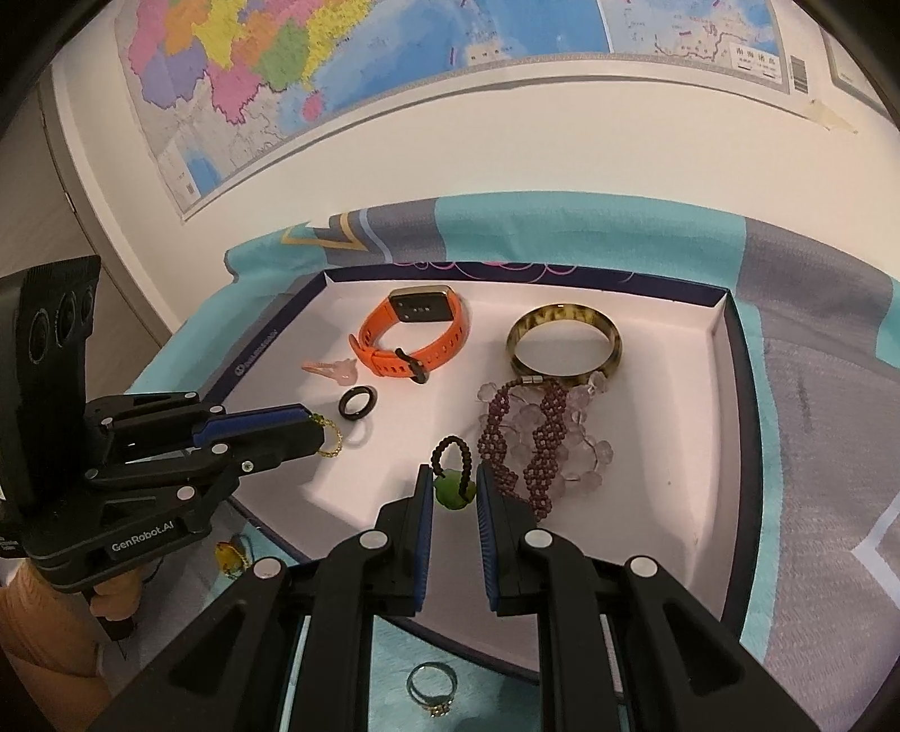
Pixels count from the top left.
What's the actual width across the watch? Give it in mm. 67
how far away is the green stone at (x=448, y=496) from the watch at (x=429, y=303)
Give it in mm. 128
